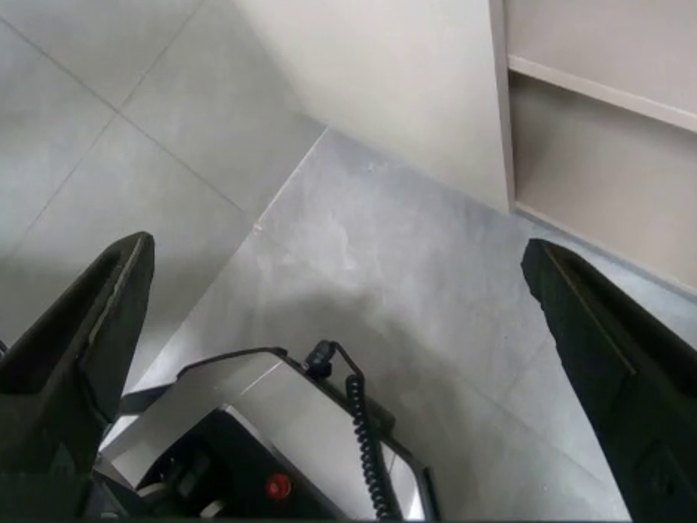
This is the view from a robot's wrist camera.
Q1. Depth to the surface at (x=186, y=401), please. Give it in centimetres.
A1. 64.5

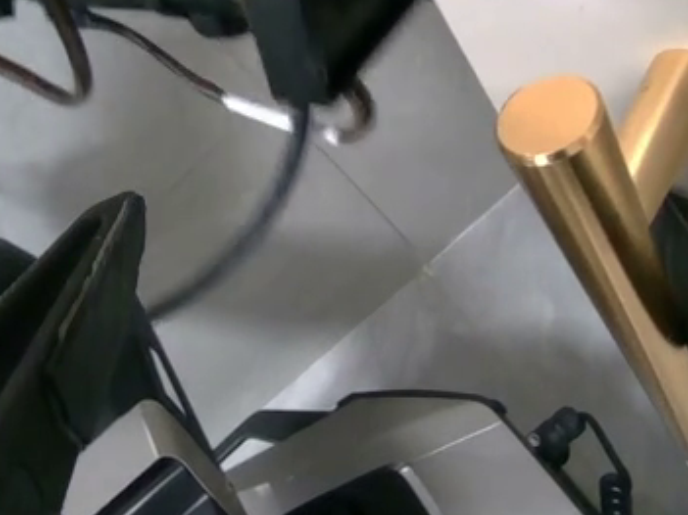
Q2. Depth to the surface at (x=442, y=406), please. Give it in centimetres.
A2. 57.5

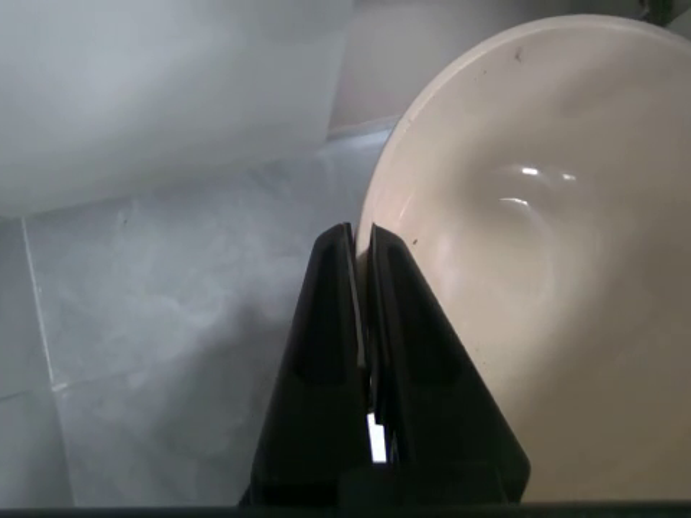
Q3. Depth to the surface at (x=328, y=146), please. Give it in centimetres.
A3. 73.2

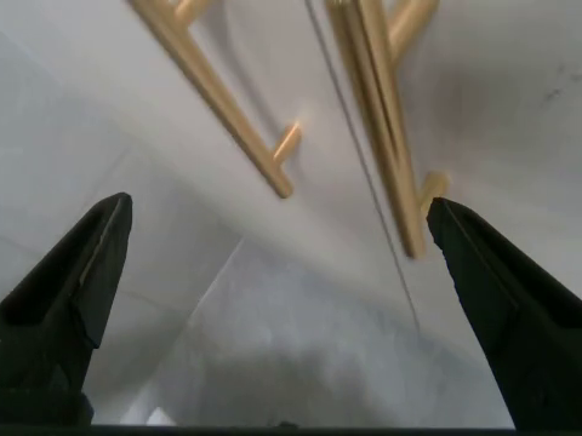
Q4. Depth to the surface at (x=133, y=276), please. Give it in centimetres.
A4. 70.8

